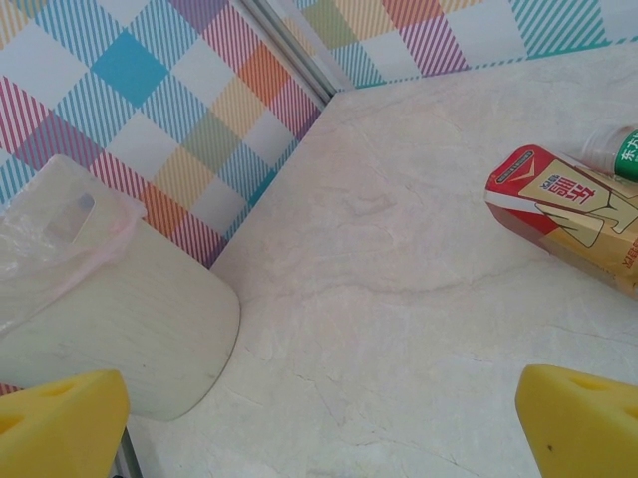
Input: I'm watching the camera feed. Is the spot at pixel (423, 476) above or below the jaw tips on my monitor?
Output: Below
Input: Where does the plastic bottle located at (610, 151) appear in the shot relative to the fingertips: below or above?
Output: Above
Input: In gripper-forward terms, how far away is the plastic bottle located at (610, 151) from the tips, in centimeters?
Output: Approx. 23.3 centimeters
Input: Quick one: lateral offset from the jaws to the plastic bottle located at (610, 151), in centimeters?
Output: 22.7 centimeters right
